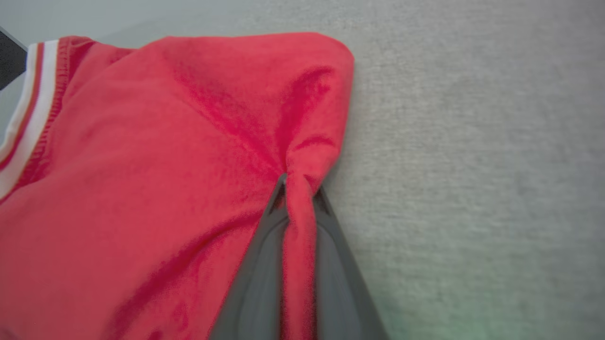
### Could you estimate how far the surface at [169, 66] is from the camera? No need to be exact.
About 12 cm.

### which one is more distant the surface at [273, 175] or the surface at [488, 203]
The surface at [273, 175].

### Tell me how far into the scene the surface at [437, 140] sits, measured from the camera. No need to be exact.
About 9 cm.

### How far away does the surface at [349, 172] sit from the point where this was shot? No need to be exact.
About 9 cm.

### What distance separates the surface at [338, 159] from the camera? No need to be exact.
About 10 cm.

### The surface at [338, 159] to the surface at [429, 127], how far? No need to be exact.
About 4 cm.

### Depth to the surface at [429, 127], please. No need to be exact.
About 9 cm.

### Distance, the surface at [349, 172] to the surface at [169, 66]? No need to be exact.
About 11 cm.

